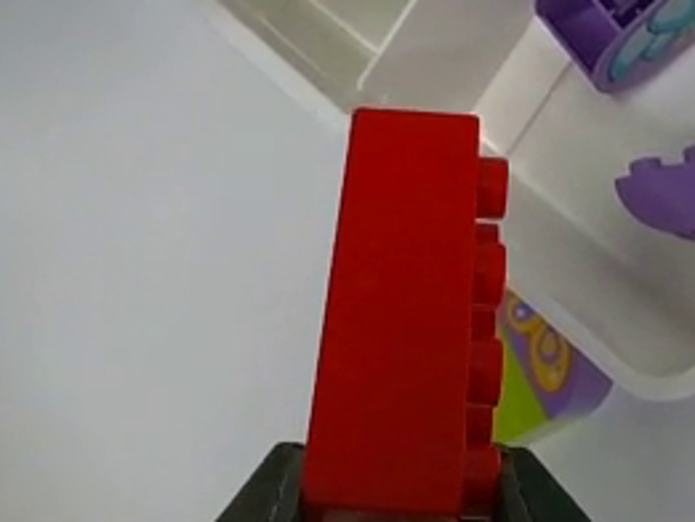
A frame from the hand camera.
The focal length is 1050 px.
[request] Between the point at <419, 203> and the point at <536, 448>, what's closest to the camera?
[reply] The point at <419, 203>
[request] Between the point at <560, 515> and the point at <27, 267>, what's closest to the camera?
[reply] The point at <560, 515>
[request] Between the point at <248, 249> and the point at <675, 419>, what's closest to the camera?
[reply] The point at <675, 419>
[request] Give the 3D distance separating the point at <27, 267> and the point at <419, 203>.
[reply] 0.355 meters
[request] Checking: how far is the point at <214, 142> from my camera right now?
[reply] 0.417 meters
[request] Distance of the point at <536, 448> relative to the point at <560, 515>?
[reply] 0.231 meters
